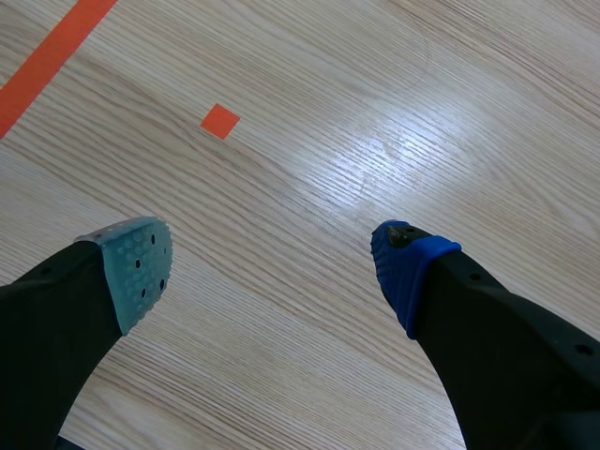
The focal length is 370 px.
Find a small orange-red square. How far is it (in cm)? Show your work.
Location: (219, 121)
Opposite edges: (208, 114), (231, 129)
Size in the image = √((231 − 208)² + (129 − 114)²) = 27 px
Physical size ≈ 1.9 cm
Depth = focal length × physical size ÷ size in the image = 370 × 1.9 ÷ 27 = 26.0 cm
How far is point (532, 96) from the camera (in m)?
0.301
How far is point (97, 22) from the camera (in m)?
0.250
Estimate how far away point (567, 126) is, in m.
0.302
